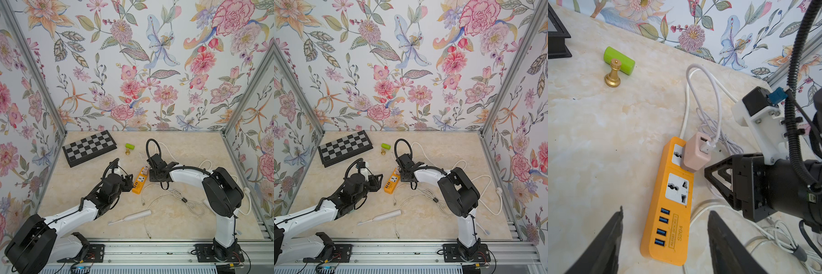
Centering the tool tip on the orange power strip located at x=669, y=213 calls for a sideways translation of 0.004m to the right.
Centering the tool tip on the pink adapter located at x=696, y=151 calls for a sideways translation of 0.040m to the right.
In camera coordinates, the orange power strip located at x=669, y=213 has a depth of 0.191m.
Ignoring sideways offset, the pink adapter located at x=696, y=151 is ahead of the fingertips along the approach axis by 0.110m.
